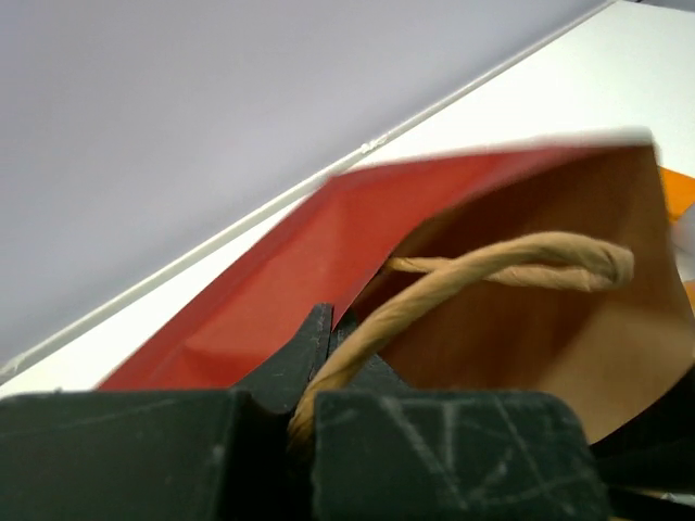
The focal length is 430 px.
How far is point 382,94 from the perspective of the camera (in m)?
0.602

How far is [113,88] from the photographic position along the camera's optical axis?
426 mm

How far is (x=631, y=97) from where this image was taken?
532mm

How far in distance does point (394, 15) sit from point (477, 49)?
17.3 cm

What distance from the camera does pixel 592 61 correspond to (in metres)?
0.601

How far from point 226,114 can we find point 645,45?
1.923 ft

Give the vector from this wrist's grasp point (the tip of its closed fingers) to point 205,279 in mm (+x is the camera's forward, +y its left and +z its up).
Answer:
(378, 174, 0)

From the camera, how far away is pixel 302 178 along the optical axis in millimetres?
613

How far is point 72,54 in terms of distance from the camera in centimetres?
39.2

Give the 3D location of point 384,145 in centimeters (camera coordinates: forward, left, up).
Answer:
(60.3, -4.9, 17.1)

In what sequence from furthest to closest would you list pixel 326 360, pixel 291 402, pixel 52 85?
1. pixel 52 85
2. pixel 326 360
3. pixel 291 402

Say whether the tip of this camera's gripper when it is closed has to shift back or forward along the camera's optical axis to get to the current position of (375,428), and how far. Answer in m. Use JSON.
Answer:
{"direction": "back", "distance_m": 0.117}

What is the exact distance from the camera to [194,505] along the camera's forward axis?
31mm

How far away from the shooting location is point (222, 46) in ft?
1.492

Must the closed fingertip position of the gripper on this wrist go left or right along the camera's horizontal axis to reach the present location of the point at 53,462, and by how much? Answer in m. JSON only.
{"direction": "left", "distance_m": 0.016}

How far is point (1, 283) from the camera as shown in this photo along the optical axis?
18.95 inches

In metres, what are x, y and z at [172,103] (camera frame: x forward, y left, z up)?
(0.464, 0.196, 0.179)

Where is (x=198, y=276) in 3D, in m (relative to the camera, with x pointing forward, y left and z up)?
(0.535, 0.192, -0.012)

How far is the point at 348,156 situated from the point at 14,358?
516mm

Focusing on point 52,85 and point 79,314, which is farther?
point 79,314

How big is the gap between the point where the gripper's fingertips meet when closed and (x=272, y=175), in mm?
470

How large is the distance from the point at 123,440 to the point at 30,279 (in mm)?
588

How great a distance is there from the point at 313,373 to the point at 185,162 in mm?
488

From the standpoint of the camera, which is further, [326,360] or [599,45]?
[599,45]

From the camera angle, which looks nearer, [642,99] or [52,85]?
[52,85]

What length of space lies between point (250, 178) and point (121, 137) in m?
0.163

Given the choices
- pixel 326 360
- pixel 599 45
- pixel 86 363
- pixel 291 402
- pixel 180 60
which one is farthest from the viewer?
pixel 599 45
